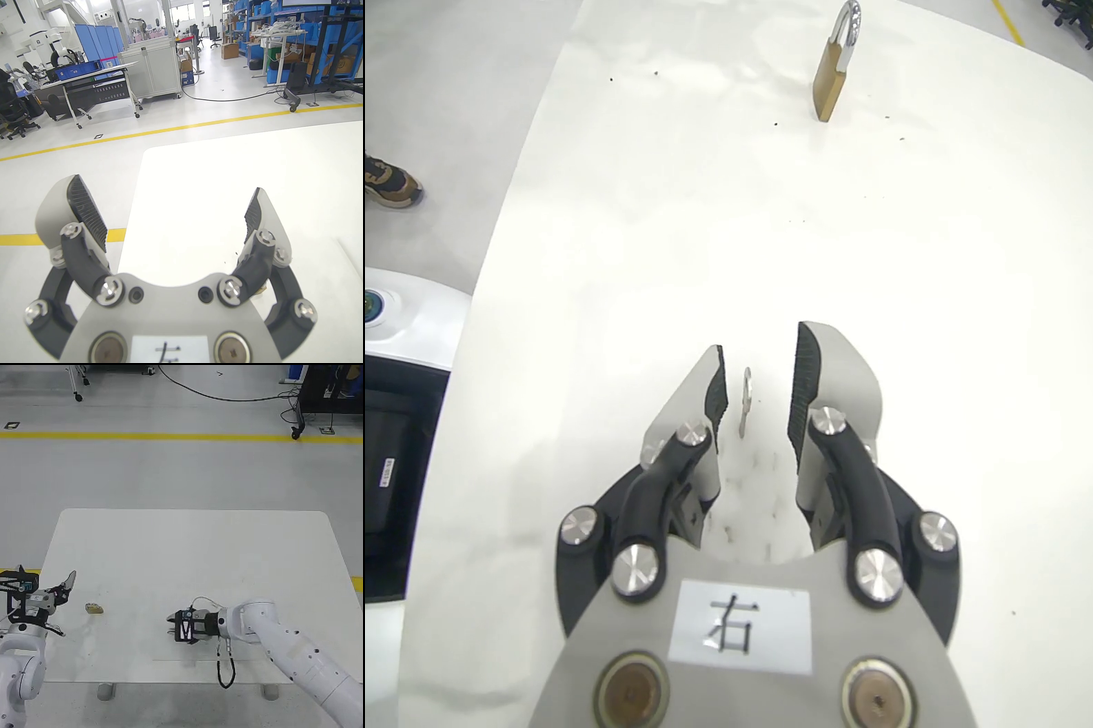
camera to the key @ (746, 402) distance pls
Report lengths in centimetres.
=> about 15.9 cm
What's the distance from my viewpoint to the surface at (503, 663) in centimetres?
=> about 12.0 cm
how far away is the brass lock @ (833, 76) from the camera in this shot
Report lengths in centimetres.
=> about 20.3 cm
